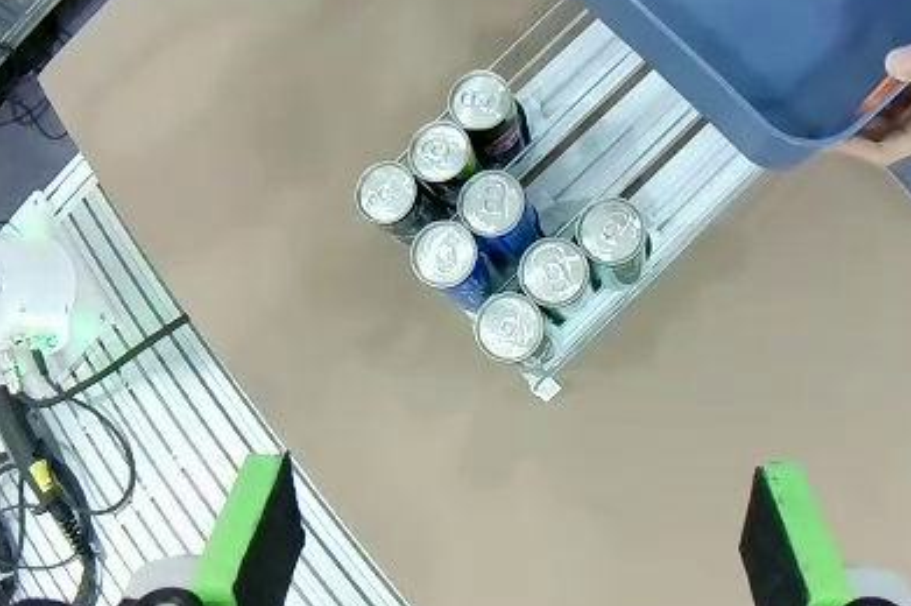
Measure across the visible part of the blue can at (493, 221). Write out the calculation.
True span ≈ 4.6 cm
Edge pixels: (475, 234), (525, 199)
Span in pixels = √((525 - 475)² + (234 - 199)²) = 61 px
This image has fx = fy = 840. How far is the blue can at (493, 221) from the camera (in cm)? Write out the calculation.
Distance from the camera = focal length × true span / span in pixels = 840 × 4.6 / 61 = 63.3 cm
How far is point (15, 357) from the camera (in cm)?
92.8
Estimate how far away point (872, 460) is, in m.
0.68
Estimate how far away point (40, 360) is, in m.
0.94
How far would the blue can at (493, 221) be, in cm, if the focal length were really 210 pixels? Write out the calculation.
Distance from the camera = focal length × true span / span in pixels = 210 × 4.6 / 61 = 15.8 cm
